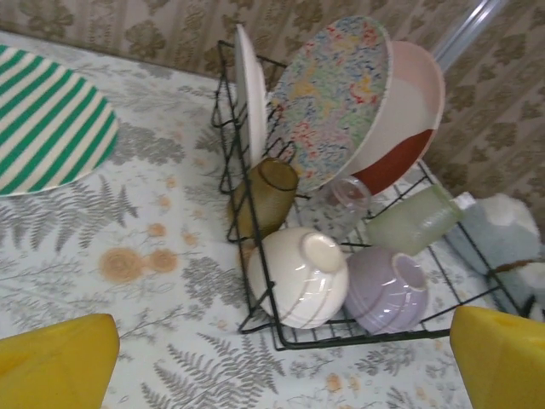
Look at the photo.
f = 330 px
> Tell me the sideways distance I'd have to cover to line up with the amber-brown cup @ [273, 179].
left by 0.5 cm
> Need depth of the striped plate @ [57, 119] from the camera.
40.2 cm
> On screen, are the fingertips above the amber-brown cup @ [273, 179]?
no
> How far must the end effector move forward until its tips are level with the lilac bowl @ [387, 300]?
21.5 cm
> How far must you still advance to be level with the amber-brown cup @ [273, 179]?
26.3 cm
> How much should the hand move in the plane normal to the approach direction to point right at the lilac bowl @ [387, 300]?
right by 12.1 cm / down by 18.4 cm
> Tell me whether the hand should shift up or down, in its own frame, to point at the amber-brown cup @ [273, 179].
down
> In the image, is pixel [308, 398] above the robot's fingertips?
no
